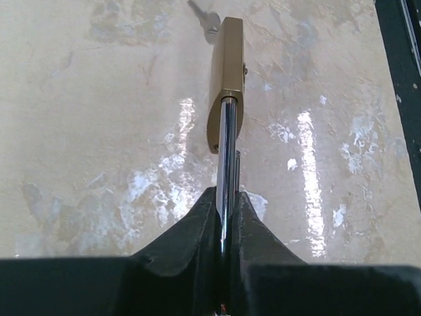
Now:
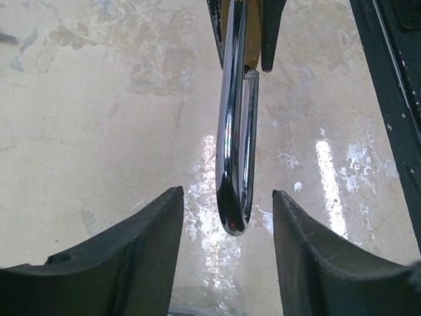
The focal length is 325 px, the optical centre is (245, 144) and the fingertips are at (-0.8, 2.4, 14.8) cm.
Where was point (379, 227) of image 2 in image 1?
[383, 215]
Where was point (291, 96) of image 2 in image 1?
[288, 55]
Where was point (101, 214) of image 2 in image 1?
[49, 191]
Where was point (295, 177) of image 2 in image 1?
[288, 153]
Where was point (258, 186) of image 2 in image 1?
[244, 162]
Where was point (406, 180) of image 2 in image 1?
[415, 161]
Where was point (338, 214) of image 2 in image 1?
[337, 199]
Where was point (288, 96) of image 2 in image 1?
[284, 54]
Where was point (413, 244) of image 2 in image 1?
[420, 236]
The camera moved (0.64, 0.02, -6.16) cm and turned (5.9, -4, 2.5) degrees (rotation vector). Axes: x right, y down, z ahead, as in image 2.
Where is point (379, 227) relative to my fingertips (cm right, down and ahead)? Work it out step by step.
Match in image 1: (383, 215)
Lens distortion: small
Without the rotation = (383, 215) rotated by (-5.9, 4, -2.5) degrees = (419, 247)
Shift in x = 419 − 379 = 40 px
Pixels from centre = 419 − 245 = 174 px
Depth = (focal length × move right − pixels from centre × move ahead) ÷ shift = (325 × 0.64 − 174 × (-6.16)) ÷ 40 = (208 − (-1071.84)) ÷ 40 = 1279.84 ÷ 40 = 32.0 cm
Right of the camera = (x − centre x) × depth ÷ focal length = (379 − 245) × 32.0 ÷ 325 = 13.2 cm
Down from the camera = (y − centre y) × depth ÷ focal length = (227 − 144) × 32.0 ÷ 325 = 8.2 cm
Offset = (right, down, depth) − fingertips = (13.2, 8.2, 32.0) − (-0.8, 2.4, 14.8) = (14.0, 5.8, 17.2) cm
Between the fingers? no
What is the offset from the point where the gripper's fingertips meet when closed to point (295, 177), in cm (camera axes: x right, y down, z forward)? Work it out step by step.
Match in image 1: (288, 153)
Lens distortion: small
Without the rotation = (288, 153) rotated by (-5.9, 4, -2.5) degrees = (313, 185)
Shift in x = 313 − 295 = 18 px
Pixels from centre = 313 − 245 = 68 px
Depth = (focal length × move right − pixels from centre × move ahead) ÷ shift = (325 × 0.64 − 68 × (-6.16)) ÷ 18 = (208 − (-418.88)) ÷ 18 = 626.88 ÷ 18 = 34.8 cm
Right of the camera = (x − centre x) × depth ÷ focal length = (295 − 245) × 34.8 ÷ 325 = 5.4 cm
Down from the camera = (y − centre y) × depth ÷ focal length = (177 − 144) × 34.8 ÷ 325 = 3.5 cm
Offset = (right, down, depth) − fingertips = (5.4, 3.5, 34.8) − (-0.8, 2.4, 14.8) = (6.2, 1.1, 20.0) cm
Between the fingers? no
